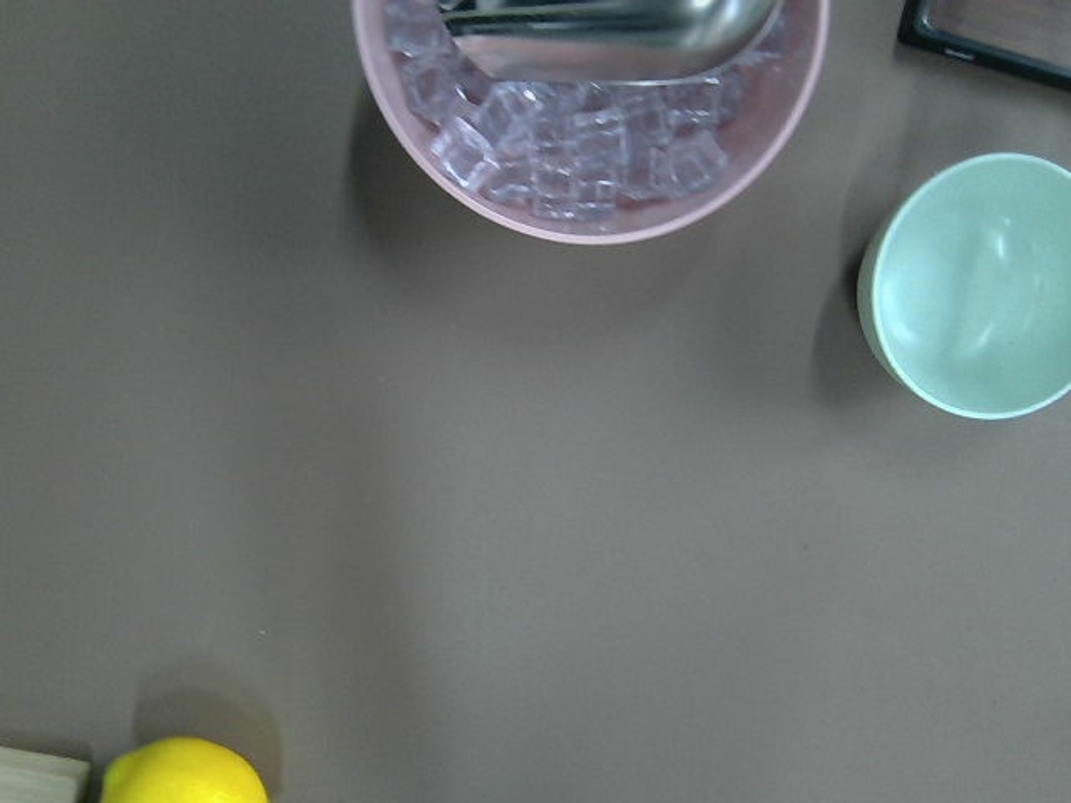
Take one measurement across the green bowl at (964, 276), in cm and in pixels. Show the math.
Actual size ≈ 12.5 cm
Edge pixels: (964, 163), (964, 415)
Size in pixels = 415 - 163 = 252 px
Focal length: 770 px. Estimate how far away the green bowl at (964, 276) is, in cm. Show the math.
Distance = focal length × actual size / size in pixels = 770 × 12.5 / 252 = 38.2 cm
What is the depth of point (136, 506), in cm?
42.8
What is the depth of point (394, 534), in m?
0.438
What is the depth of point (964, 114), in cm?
41.3
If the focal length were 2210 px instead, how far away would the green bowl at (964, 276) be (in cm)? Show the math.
Distance = focal length × actual size / size in pixels = 2210 × 12.5 / 252 = 109.6 cm
